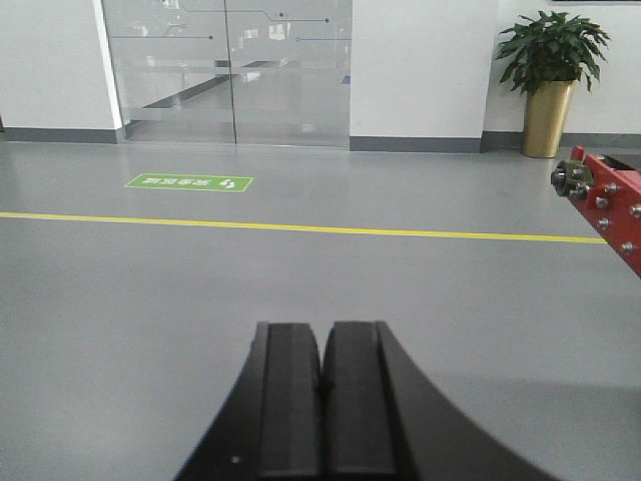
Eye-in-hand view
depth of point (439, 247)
228.9 centimeters

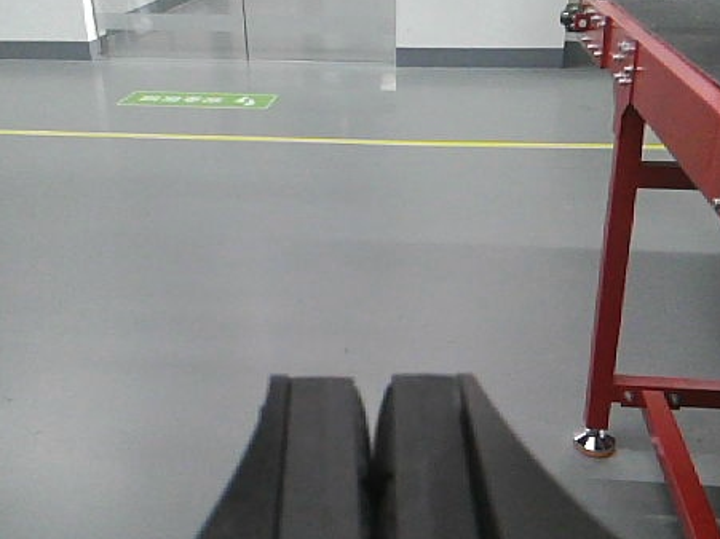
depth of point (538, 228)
247.6 centimeters

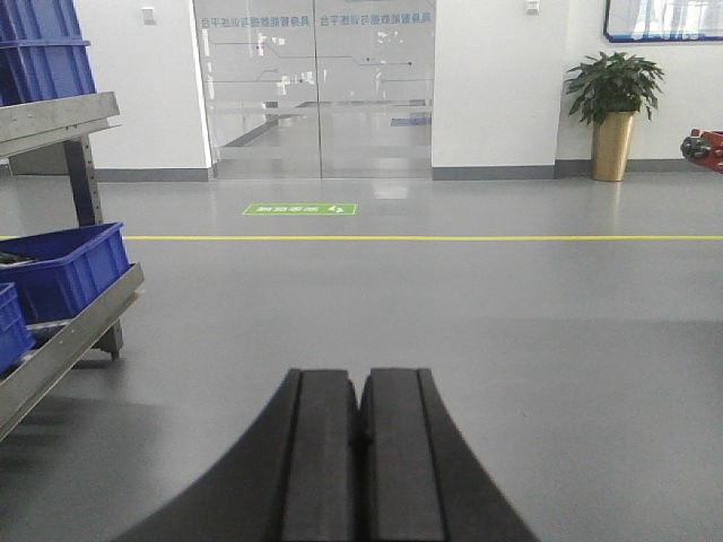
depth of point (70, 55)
149.9 centimeters

